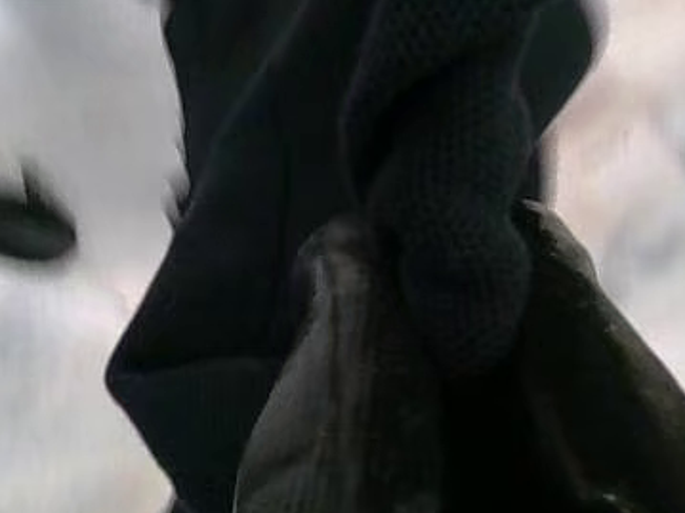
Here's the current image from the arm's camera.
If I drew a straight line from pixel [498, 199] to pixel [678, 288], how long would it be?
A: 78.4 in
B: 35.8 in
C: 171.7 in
B
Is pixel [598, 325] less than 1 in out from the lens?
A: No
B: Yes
A
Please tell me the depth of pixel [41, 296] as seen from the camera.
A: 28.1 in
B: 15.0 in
A
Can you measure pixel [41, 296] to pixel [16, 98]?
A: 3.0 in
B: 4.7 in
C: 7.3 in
C
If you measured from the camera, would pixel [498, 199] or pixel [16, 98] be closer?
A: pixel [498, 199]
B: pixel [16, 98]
A
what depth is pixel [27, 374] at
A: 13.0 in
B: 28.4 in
B
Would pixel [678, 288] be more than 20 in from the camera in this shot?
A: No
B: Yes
B
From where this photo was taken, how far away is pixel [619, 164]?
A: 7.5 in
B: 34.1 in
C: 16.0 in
B
